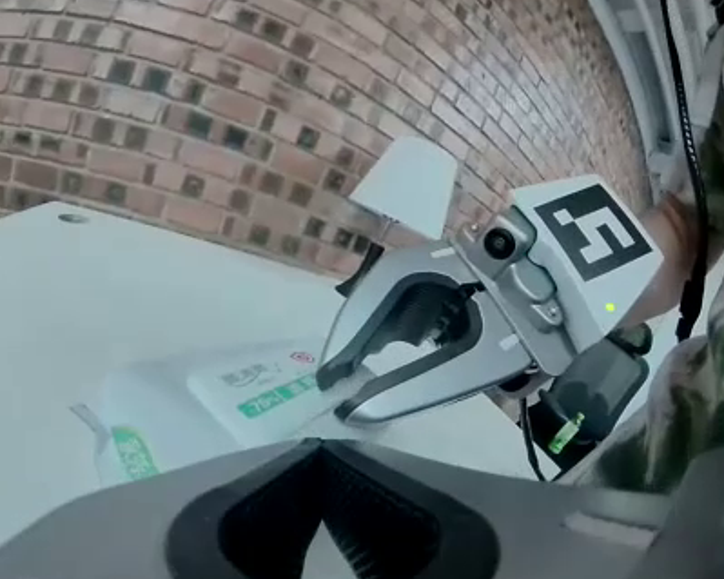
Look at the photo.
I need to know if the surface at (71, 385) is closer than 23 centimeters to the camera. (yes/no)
Yes.
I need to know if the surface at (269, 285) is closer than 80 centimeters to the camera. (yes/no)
Yes.
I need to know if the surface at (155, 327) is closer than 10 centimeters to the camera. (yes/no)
No.
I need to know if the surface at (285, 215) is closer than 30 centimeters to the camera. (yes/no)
No.
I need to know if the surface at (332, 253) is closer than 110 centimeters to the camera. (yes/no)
Yes.
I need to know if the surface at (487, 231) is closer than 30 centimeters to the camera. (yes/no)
Yes.
